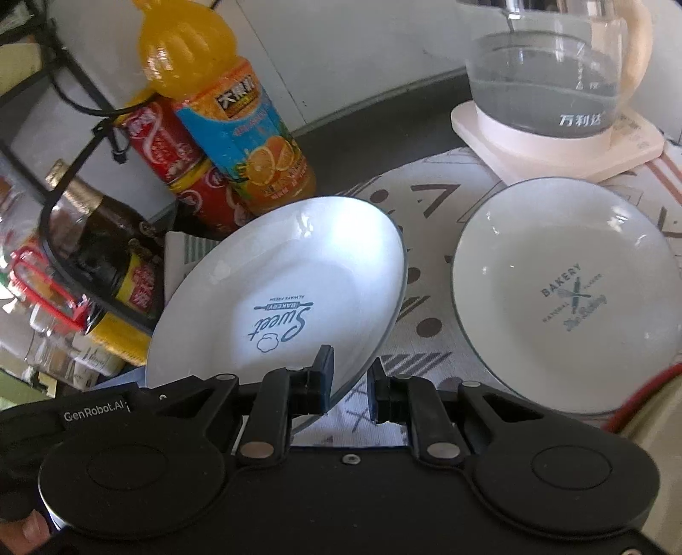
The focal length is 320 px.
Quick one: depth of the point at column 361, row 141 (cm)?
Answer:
Approximately 33.4 cm.
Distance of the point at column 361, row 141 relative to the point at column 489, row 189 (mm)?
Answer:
The distance is about 157 mm.
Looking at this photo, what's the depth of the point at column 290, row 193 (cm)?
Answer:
That's 30.7 cm.
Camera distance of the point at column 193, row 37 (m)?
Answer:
About 0.168 m from the camera.
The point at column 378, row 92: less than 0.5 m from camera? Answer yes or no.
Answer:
yes
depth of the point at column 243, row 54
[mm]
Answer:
253 mm, roughly.
